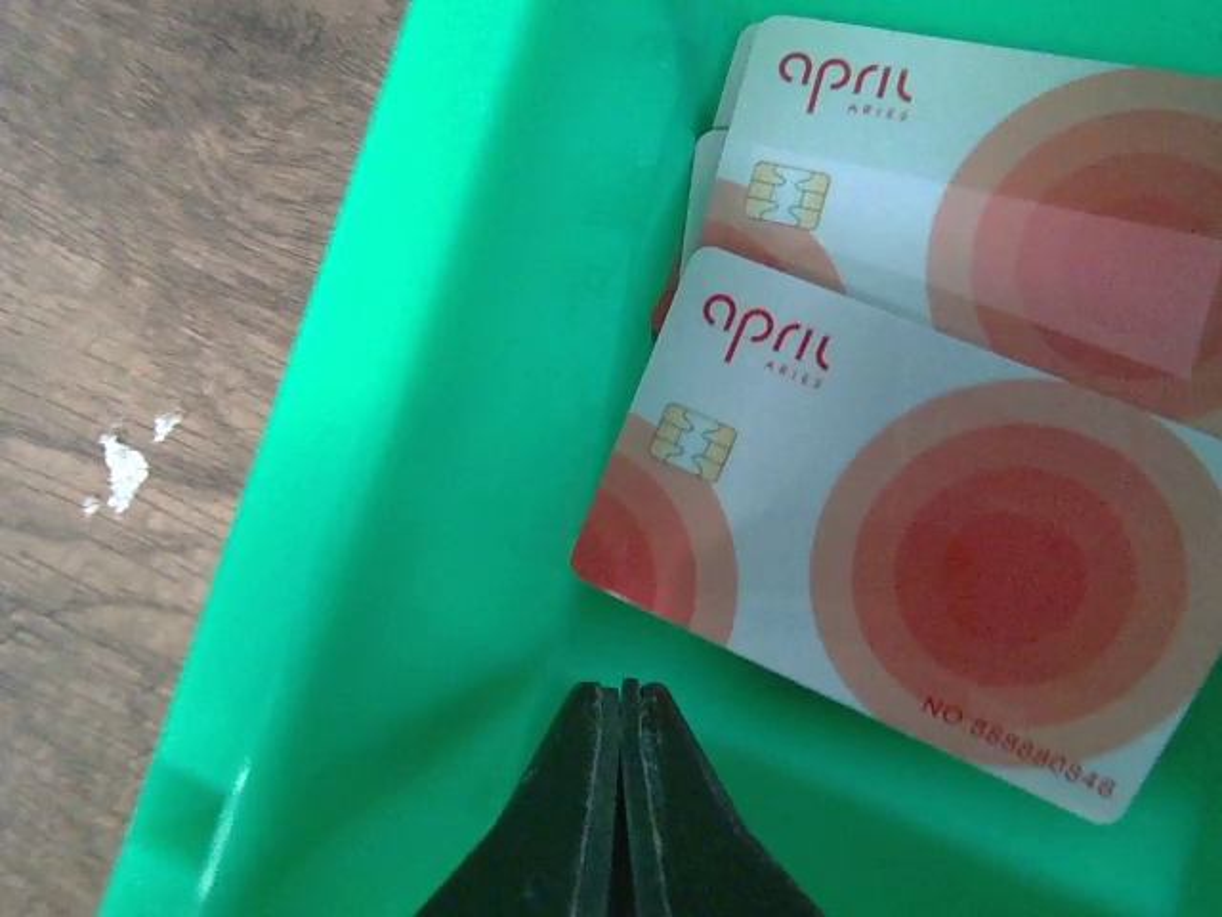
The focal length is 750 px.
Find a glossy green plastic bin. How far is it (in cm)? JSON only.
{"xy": [401, 629], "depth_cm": 6.7}
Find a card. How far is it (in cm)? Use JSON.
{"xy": [948, 535], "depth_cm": 10.4}
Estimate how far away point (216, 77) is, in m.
0.154
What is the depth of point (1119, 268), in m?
0.100
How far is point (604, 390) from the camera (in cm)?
10.4
